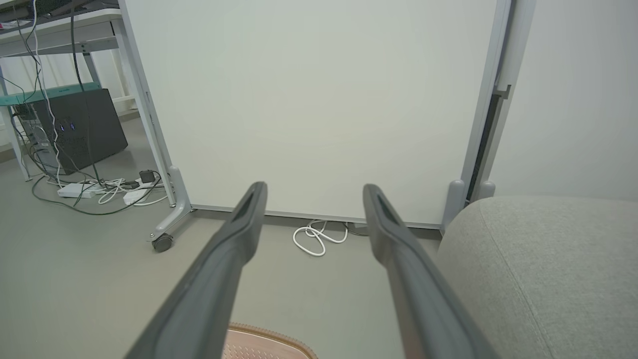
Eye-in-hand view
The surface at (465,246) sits 15.2 inches from the camera.
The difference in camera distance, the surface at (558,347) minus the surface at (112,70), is -84.4 inches.
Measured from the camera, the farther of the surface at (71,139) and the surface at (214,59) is the surface at (71,139).
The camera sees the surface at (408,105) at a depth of 24.9 inches.
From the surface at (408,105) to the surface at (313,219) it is 19.0 inches.
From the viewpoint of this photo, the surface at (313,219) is 34.2 inches away.
